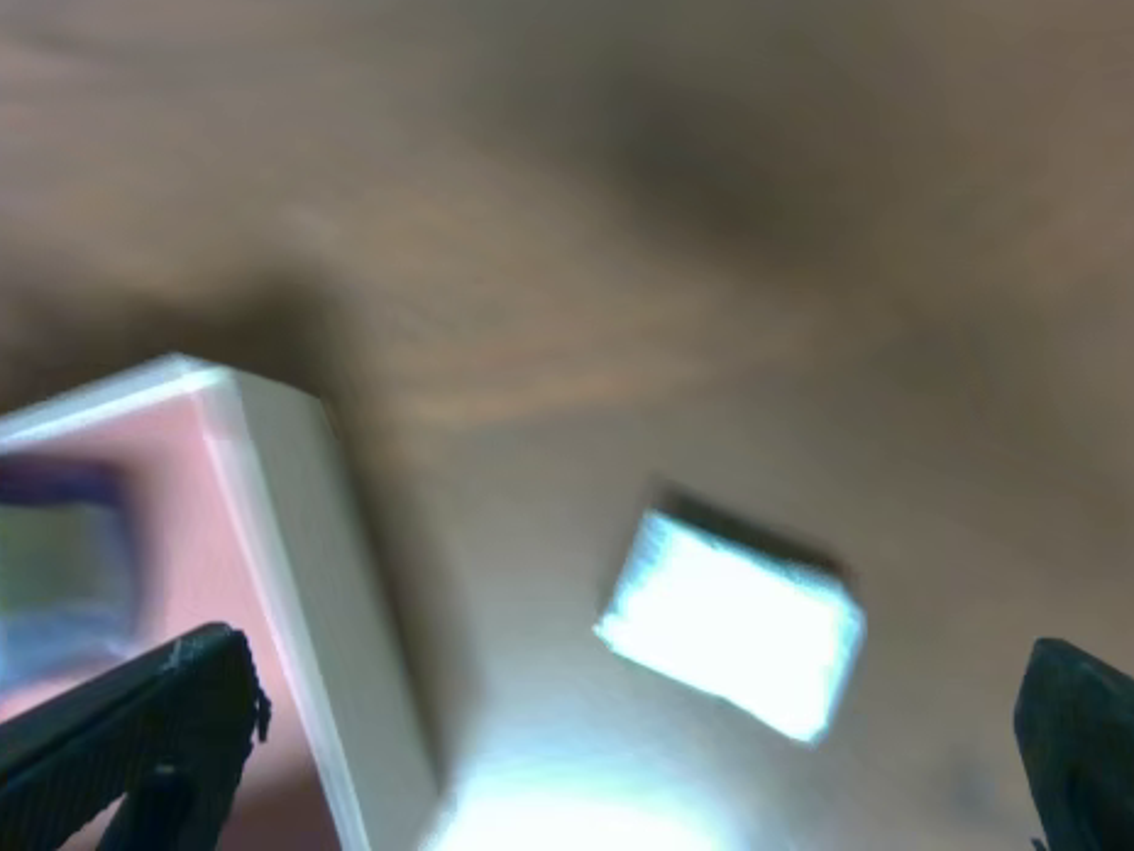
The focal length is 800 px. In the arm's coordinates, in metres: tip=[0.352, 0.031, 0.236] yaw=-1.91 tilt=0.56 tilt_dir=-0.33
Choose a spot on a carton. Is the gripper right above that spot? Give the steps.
Carton: pixel (731, 617)
Where the gripper would land: (630, 564)
Gap right in the image ≈ 0.043 m
Gap up in the image ≈ -0.022 m
Image right, in the arm's axes = (cos(yaw), sin(yaw)) = (cos(-1.91), sin(-1.91)) = (-0.333, -0.943)
Image up, in the arm's axes = (-sin(yaw), cos(yaw)) = (0.943, -0.333)
Move = gap right × image right + gap up × image up = 0.043 × (-0.333, -0.943) + (-0.022) × (0.943, -0.333) = (-0.035, -0.033) m
Goal = tip + move = (0.352, 0.031) + (-0.035, -0.033) = (0.317, -0.002) m
Length of the move = √((-0.035)² + (-0.033)²) = 0.048 m
Lined up (within 0.02 m)? 0.048 ≥ 0.02, so no
